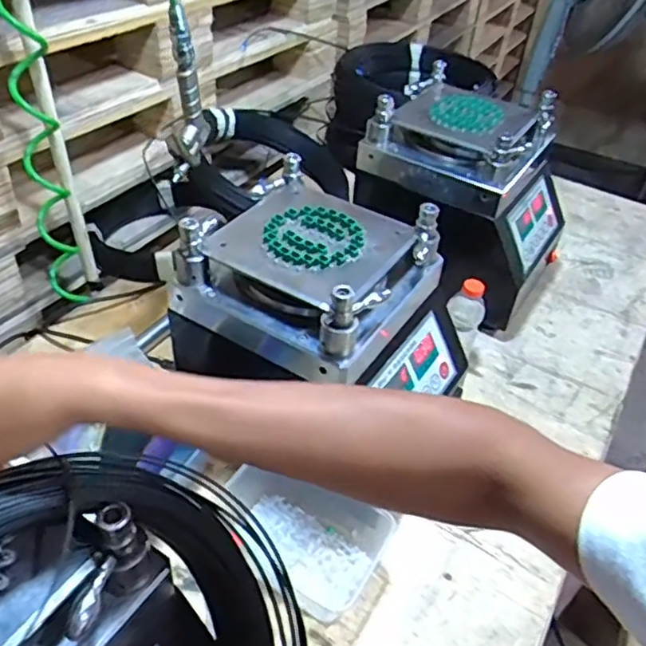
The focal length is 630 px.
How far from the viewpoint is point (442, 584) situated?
2.197 ft

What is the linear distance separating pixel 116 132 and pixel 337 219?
0.718 meters

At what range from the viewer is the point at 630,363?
0.940 meters

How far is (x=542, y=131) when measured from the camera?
88.5cm

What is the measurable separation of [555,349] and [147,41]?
81.7 centimetres

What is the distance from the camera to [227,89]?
1367mm

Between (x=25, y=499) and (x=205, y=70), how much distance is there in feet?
3.150

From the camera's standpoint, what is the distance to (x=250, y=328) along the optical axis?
2.028ft

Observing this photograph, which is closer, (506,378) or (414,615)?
(414,615)

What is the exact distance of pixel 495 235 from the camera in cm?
87.2

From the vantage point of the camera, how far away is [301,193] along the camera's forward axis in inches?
28.12

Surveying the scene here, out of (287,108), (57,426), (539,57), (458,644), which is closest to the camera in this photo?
(57,426)

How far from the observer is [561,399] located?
0.887m

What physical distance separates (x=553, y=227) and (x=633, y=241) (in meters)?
0.332

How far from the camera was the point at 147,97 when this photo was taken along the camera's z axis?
1.045m

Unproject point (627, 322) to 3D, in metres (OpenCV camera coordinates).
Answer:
(0.493, -0.001, 1.019)

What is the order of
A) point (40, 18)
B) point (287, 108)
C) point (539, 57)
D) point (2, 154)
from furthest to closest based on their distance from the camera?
point (539, 57) → point (287, 108) → point (40, 18) → point (2, 154)

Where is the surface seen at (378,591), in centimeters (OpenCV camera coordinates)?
(5.8, 28.1, 65.7)

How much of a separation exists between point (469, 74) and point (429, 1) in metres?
0.721

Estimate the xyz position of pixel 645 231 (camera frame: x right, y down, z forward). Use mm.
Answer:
(627, -177, 1221)

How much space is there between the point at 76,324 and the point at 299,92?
855 mm

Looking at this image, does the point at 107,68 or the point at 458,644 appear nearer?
the point at 458,644

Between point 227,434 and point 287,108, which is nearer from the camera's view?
point 227,434
